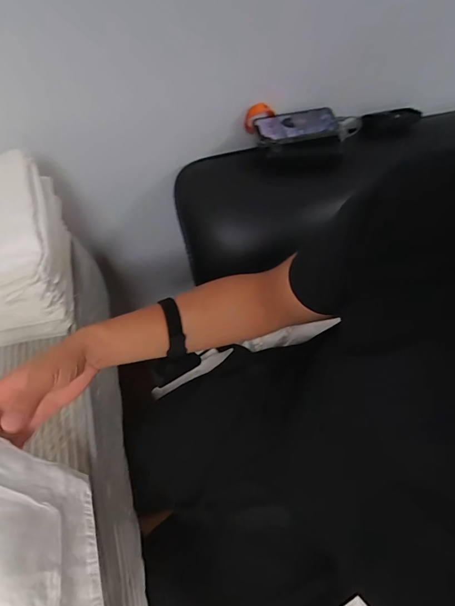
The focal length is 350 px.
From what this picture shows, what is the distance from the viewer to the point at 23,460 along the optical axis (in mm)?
391

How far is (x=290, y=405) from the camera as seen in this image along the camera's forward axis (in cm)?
51.4

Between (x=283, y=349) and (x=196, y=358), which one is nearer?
(x=196, y=358)

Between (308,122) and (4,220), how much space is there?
1.767ft

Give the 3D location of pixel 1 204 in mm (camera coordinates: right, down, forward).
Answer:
(-321, -139, 495)

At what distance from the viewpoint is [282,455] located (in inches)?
19.76

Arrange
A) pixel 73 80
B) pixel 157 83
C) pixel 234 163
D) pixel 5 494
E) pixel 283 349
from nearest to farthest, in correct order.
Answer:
pixel 5 494
pixel 157 83
pixel 73 80
pixel 283 349
pixel 234 163

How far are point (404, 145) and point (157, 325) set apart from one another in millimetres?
650

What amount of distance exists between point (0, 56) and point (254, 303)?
48.7 cm

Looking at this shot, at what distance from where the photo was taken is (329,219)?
733 mm

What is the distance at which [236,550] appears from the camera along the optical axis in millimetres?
494

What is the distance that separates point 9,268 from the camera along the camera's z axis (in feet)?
1.560

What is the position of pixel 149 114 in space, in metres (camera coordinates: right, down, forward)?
(-0.116, -0.280, 0.519)

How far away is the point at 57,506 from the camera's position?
0.410 meters

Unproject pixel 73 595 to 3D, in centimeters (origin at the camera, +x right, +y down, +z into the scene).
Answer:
(-15.8, 30.1, 35.8)

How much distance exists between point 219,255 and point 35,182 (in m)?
0.355

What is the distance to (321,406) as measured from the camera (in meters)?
0.509

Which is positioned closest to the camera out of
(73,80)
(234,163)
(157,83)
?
(157,83)

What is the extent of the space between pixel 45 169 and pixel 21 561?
1.892 feet

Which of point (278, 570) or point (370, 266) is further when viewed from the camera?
point (370, 266)

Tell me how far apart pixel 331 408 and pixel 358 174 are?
0.466 meters

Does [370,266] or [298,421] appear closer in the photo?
[298,421]

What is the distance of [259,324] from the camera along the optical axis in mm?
472
